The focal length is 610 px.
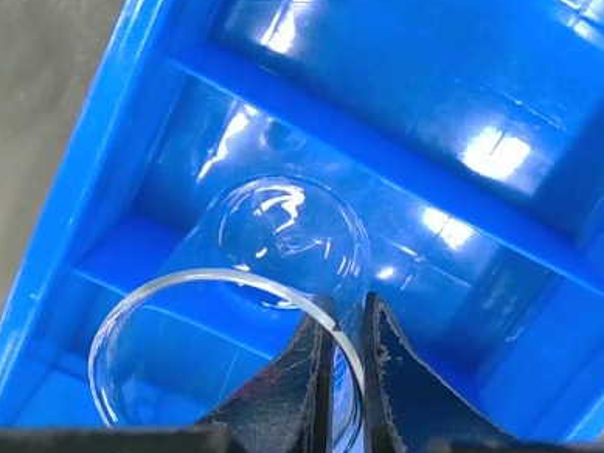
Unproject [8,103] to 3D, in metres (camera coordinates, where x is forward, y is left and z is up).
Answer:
(0.263, 0.120, 0.051)

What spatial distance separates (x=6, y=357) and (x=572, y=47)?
0.233 metres

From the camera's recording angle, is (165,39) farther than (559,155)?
No

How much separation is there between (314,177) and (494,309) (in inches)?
4.15

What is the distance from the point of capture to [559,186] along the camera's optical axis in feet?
0.831

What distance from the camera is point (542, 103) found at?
9.51 inches

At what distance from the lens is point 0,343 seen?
20.4cm

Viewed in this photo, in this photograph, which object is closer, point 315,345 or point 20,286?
point 315,345

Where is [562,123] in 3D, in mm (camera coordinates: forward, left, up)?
(244, -109, 43)

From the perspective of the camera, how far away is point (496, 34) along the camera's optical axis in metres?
0.233

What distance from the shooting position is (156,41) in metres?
0.167

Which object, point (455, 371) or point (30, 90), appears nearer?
point (30, 90)

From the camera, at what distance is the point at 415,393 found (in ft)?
0.289

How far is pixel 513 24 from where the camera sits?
0.758 ft

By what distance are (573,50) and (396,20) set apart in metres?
0.072

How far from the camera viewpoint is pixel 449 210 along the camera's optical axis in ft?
0.691

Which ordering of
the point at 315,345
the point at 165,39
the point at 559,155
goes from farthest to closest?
the point at 559,155, the point at 165,39, the point at 315,345

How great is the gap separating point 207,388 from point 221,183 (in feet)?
0.346

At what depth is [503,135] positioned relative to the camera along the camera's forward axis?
0.814ft

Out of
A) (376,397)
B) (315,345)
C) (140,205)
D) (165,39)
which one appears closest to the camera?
(376,397)

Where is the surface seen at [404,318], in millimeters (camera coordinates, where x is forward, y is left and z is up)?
(283, -49, -44)

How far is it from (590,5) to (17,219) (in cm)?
25.2

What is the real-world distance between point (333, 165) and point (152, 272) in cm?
8.4
